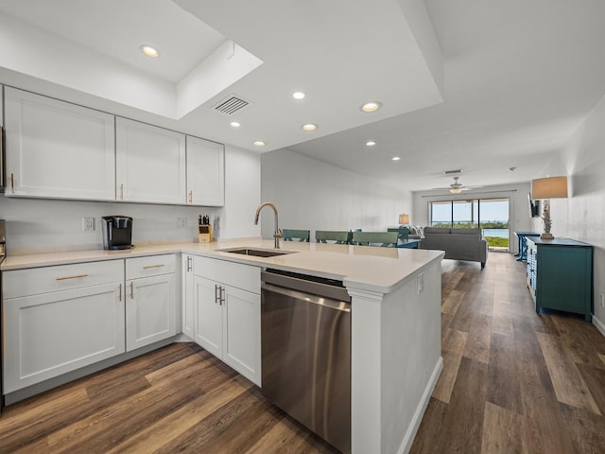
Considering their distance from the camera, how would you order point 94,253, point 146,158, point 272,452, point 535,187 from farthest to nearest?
point 535,187 > point 146,158 > point 94,253 > point 272,452

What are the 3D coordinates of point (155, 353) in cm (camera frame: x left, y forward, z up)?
(130, 220, -112)

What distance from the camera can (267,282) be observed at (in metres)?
1.48

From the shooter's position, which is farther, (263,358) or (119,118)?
(119,118)

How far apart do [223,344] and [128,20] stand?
2314 millimetres

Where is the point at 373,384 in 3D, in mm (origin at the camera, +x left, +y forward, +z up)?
(-287, 996, -632)

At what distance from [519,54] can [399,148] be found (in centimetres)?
272

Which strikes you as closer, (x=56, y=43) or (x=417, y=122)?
(x=56, y=43)

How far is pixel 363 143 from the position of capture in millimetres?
4434

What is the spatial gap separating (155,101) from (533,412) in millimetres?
3586

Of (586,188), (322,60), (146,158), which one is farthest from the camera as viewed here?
(586,188)

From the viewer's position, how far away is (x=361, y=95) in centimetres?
191

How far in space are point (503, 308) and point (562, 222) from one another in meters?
2.45

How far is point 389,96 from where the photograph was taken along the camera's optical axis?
1.92 metres

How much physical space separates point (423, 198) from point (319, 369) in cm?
1184

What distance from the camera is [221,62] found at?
1.86 m

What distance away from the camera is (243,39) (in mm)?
1370

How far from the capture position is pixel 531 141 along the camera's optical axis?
4.33 metres

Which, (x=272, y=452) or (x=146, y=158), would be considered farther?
(x=146, y=158)

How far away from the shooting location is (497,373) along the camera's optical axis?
6.09ft

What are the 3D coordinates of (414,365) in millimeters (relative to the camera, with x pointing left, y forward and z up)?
(-607, 1345, -751)

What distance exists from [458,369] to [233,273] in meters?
1.86

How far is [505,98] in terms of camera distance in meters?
2.79
